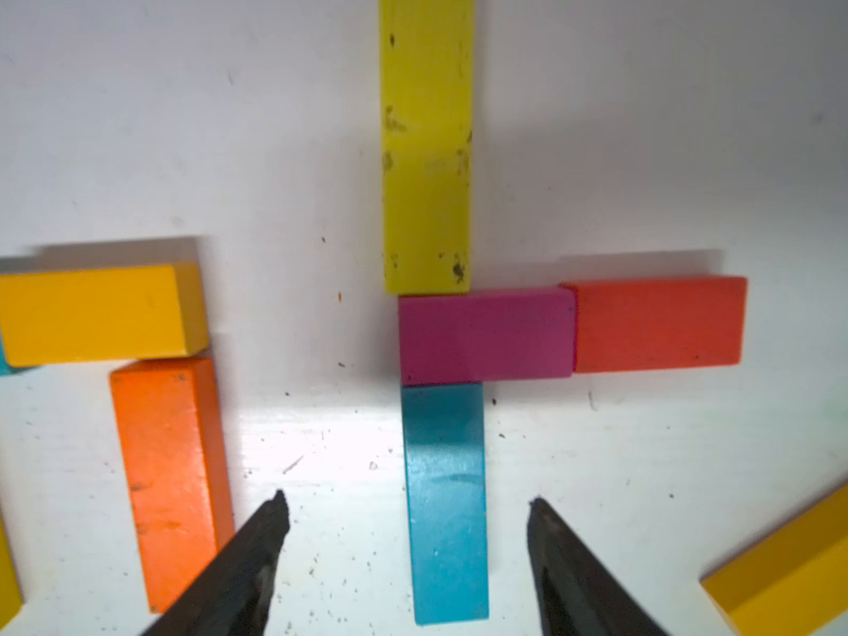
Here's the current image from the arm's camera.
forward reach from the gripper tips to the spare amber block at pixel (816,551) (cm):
2.4
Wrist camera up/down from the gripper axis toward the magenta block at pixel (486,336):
up
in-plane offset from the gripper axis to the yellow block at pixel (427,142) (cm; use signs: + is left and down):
-0.9, -8.3
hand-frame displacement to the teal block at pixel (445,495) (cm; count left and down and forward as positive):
-1.7, 2.5, 2.7
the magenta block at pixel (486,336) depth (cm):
12.2
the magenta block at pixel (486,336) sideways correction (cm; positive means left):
-3.0
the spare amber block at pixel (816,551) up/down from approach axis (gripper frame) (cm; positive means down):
5.0
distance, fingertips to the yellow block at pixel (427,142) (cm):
10.3
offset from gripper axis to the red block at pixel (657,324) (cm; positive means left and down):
-8.8, -3.1
